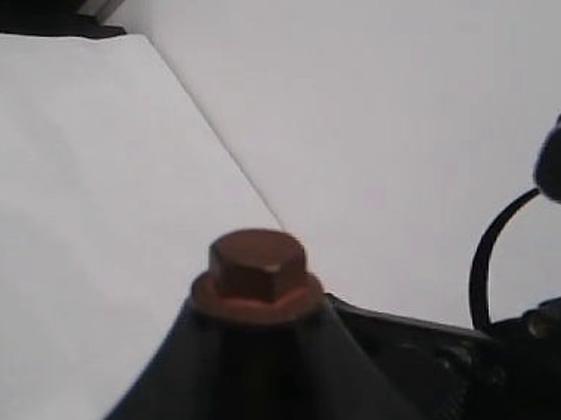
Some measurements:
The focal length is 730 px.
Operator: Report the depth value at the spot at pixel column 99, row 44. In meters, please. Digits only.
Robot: 0.723
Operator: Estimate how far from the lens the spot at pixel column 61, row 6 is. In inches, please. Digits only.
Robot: 28.5
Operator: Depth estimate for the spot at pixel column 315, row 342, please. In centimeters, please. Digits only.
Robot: 9.9
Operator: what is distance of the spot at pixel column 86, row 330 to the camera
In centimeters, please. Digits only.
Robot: 49.4
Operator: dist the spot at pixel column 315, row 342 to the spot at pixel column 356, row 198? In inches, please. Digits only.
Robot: 24.6
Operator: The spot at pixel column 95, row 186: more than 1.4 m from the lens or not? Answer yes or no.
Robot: no
